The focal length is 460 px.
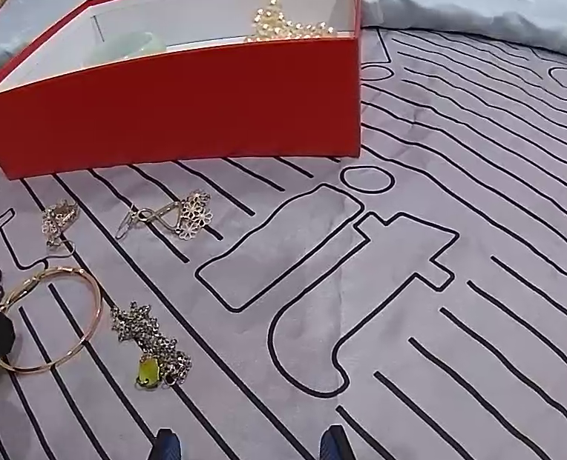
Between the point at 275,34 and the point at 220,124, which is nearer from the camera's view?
the point at 220,124

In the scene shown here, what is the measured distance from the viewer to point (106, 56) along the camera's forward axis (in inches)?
14.19

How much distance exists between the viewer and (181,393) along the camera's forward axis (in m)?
0.155

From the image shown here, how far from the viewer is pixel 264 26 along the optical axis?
0.319 meters

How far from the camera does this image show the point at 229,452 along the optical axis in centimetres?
13.8

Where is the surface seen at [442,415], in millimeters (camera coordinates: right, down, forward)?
(55, 60, 139)

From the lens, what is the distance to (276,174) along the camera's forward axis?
0.748 feet

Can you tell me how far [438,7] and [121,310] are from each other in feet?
1.053

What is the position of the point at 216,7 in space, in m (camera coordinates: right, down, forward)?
(-0.051, -0.189, 0.351)

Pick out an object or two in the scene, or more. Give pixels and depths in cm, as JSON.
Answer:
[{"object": "pendant", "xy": [154, 350], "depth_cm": 16.8}]

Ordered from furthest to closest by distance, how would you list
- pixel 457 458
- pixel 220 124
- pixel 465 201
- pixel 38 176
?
pixel 38 176, pixel 220 124, pixel 465 201, pixel 457 458

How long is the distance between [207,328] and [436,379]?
0.088 metres

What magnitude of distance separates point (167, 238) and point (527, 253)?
0.161 meters

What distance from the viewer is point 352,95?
206 mm

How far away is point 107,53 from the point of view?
359 mm

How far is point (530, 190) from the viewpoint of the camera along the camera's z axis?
0.206m

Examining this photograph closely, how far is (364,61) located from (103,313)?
0.242m

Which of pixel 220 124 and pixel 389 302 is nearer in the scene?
pixel 389 302
